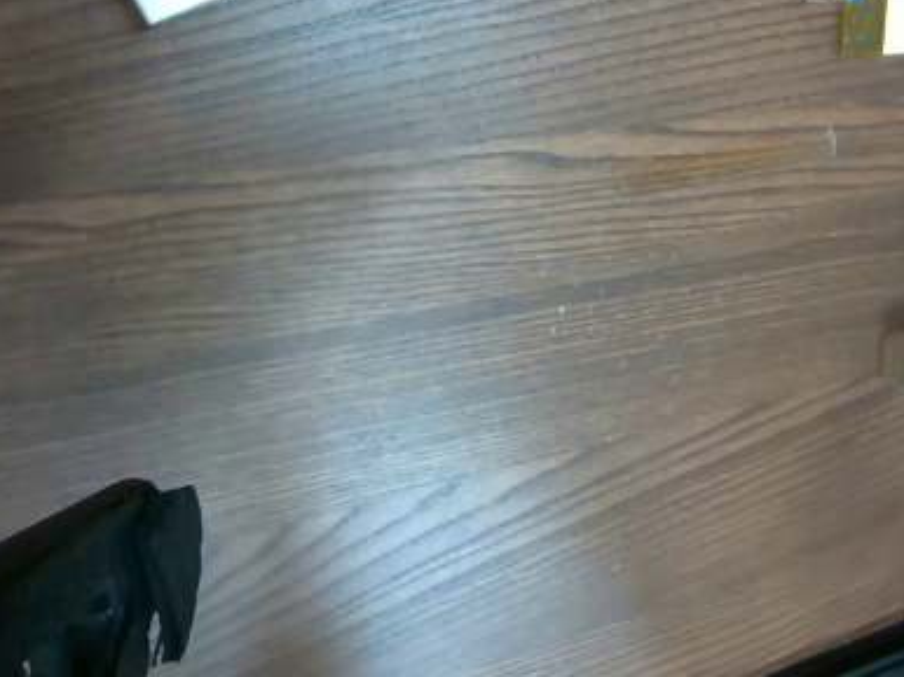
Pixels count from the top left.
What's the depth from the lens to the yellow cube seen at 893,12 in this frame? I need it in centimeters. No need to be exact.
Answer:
36
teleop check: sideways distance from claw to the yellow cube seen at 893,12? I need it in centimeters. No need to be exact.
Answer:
17 to the right
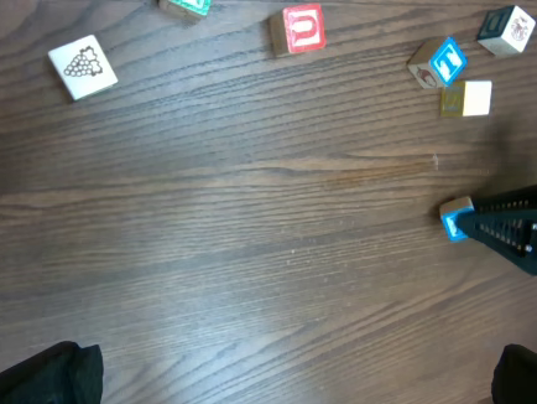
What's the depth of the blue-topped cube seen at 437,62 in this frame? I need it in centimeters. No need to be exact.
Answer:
34
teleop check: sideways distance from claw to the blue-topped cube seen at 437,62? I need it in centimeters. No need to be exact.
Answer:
13 to the right
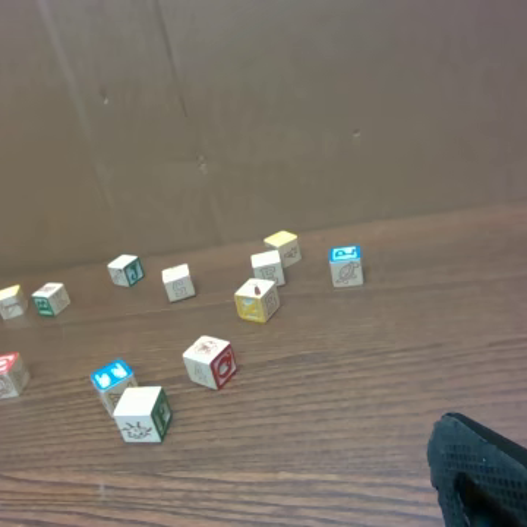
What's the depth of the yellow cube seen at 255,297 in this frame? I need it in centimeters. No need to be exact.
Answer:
45
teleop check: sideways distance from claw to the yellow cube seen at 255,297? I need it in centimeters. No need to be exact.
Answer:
5 to the right
